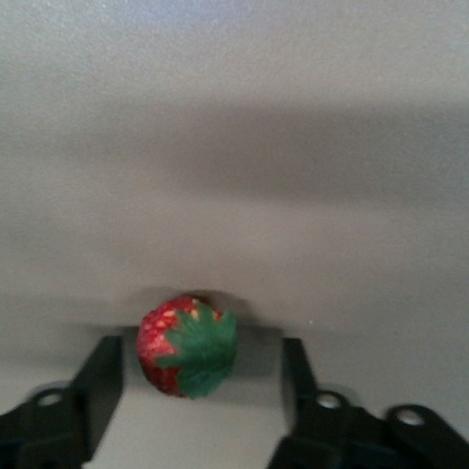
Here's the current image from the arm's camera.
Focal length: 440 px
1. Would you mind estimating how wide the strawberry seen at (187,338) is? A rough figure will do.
~3 centimetres
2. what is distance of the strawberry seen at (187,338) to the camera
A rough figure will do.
~13 centimetres
